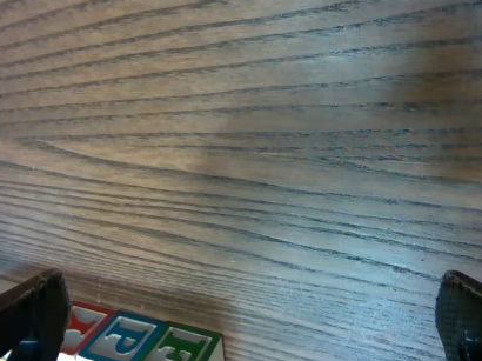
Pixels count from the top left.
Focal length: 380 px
- Please find the distance between the wooden block @ 189,346 and the gripper's fingertips. Tell me briefly.
- Distance from the fingertips to the wooden block @ 189,346: 9.3 centimetres.
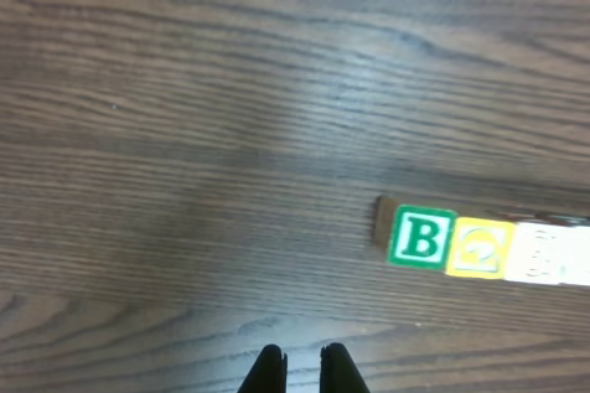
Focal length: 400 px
- Please find the distance between the yellow block @ 482,237 and the gripper's fingertips. Tell me briefly.
- Distance from the fingertips to the yellow block @ 482,237: 13.6 centimetres.
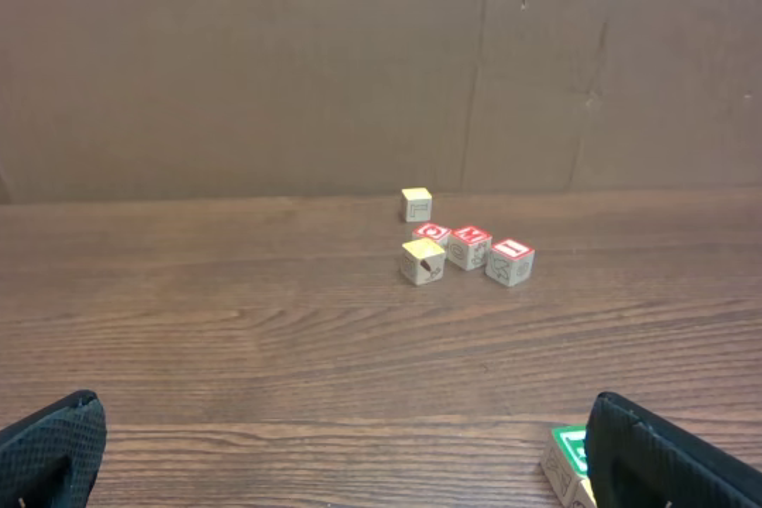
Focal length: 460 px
- Please find the distance between the wooden block @ 424,258 and the gripper's fingertips. Tell me briefly.
- Distance from the fingertips to the wooden block @ 424,258: 33.1 centimetres.
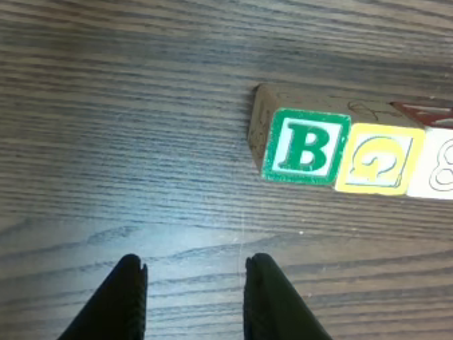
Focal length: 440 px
- Please find the distance between the yellow block and the gripper's fingertips. Tell me briefly.
- Distance from the fingertips to the yellow block: 10.5 centimetres.
